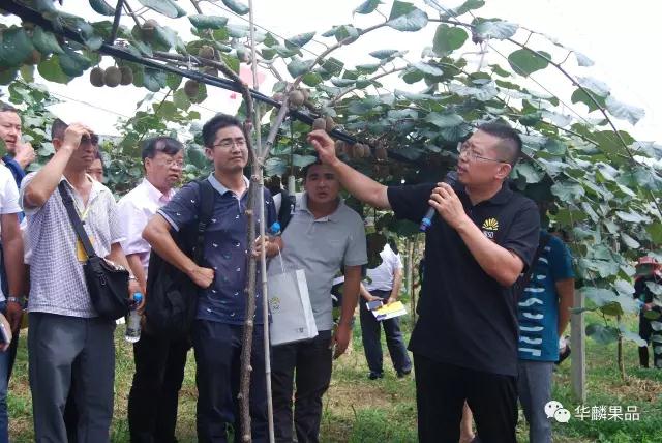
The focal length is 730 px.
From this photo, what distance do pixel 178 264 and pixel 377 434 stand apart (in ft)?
6.84

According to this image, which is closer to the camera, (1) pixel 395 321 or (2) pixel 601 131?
(2) pixel 601 131

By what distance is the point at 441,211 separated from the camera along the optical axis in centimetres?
260

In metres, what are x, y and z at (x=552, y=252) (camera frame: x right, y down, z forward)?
(0.99, 0.14, 3.27)

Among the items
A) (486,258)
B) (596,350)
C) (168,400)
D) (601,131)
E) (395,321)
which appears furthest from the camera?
(596,350)

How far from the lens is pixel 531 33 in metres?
2.73

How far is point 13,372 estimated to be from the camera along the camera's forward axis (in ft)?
18.5

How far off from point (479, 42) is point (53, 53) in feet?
5.11

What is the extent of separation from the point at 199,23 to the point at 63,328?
1.24 metres

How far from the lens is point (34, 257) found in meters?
2.77

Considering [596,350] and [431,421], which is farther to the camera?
[596,350]

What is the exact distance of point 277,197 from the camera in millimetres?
3520

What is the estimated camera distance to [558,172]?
2953 millimetres

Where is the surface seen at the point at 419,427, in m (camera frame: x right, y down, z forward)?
(0.35, 0.81, 2.87)

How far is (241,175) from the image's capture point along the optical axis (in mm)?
3086

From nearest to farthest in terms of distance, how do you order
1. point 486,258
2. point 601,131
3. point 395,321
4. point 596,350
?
1. point 486,258
2. point 601,131
3. point 395,321
4. point 596,350

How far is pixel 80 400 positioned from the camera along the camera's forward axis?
2828 millimetres

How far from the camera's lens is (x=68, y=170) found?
2.87 metres

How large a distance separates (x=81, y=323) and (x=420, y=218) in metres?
1.37

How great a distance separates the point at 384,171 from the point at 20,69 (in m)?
1.70

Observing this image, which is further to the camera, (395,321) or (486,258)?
(395,321)

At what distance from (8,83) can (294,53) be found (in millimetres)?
1053

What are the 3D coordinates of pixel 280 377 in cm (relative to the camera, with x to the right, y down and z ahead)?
(-23, 72, 336)
